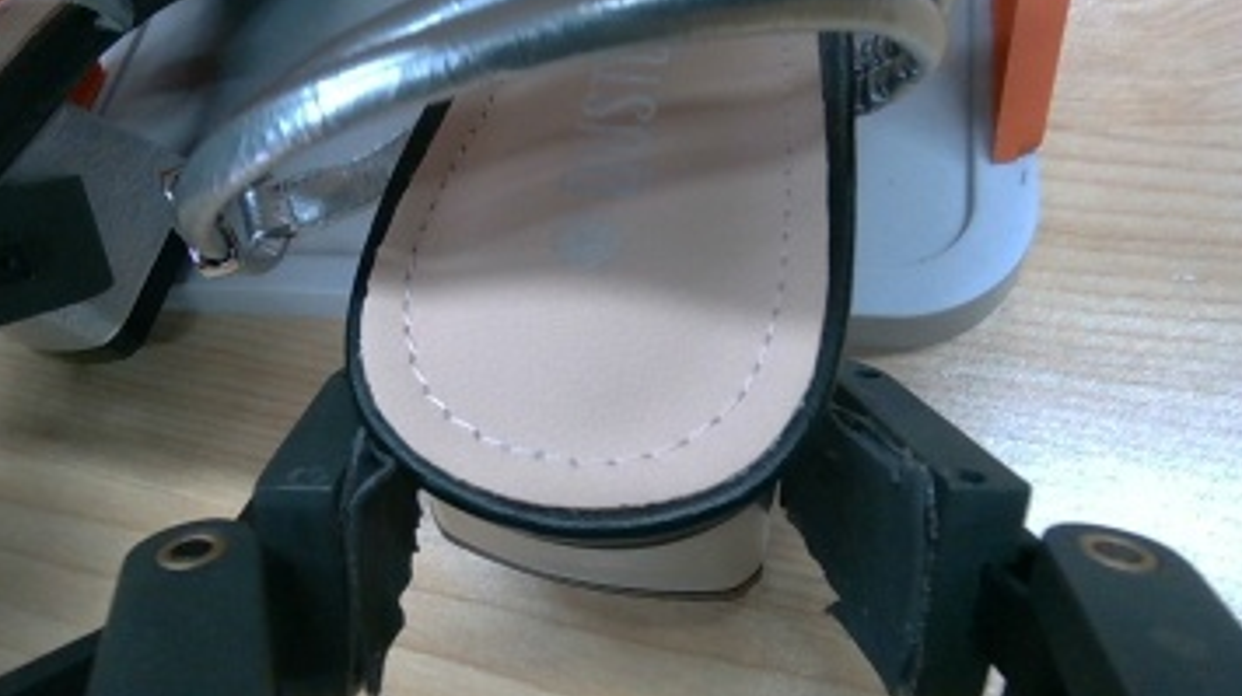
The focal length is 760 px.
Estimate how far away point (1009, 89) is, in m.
0.120
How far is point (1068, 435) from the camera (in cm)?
11.8
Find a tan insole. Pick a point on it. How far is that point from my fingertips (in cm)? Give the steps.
Where the fingertips would meet: pixel (597, 407), depth ≈ 11.2 cm
Tan insole: pixel (596, 302), depth ≈ 8.1 cm
Forward = object depth − fingertip depth = 8.1 − 11.2 = -3.1 cm
Right of the fingertips ≈ -0.3 cm
Down from the fingertips ≈ -1.3 cm
Straight-line distance = √(forward² + right² + down²) = √((-3.1)² + (-0.3)² + (-1.3)²) = 3.4 cm
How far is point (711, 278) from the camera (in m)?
0.079
